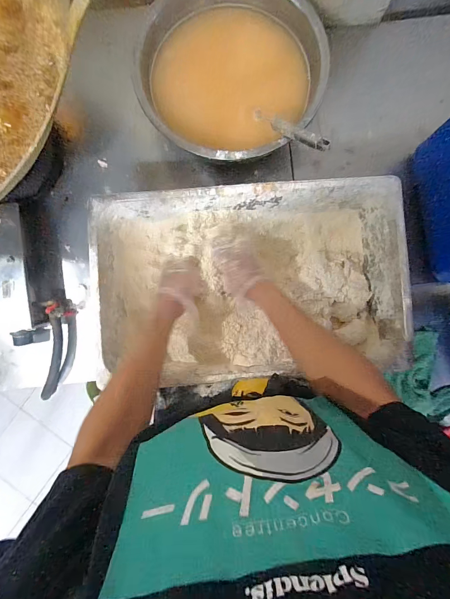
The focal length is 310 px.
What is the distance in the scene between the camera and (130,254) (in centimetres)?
61.5

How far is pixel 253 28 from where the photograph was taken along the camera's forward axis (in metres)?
0.560

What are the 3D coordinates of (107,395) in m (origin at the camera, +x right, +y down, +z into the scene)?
(-0.151, 0.123, 0.401)

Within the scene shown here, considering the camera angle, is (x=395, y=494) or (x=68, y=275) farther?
(x=68, y=275)

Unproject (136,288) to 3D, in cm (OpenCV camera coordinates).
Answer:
(-17.8, -2.3, 63.0)

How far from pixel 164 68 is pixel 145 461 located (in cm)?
64.3

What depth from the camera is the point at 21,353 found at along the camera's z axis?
671 millimetres

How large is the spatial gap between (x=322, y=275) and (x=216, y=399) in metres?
0.292

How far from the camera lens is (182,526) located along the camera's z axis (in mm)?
210

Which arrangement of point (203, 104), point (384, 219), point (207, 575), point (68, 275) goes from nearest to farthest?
point (207, 575), point (384, 219), point (203, 104), point (68, 275)

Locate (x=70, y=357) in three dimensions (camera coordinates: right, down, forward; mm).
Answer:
(-327, 122, 662)

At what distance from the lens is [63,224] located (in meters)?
0.655

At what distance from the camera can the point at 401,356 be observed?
510 millimetres

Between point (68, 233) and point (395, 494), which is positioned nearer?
point (395, 494)

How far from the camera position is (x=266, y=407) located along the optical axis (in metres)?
0.313

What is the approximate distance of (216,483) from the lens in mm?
235

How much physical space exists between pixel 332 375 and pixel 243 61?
0.578 metres

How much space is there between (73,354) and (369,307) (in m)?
0.616

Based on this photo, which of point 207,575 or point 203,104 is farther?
point 203,104

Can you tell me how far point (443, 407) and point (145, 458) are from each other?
2.150 ft

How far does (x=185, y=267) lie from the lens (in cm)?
55.3

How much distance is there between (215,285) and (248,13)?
483mm

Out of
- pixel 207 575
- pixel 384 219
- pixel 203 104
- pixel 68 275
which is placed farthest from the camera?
pixel 68 275
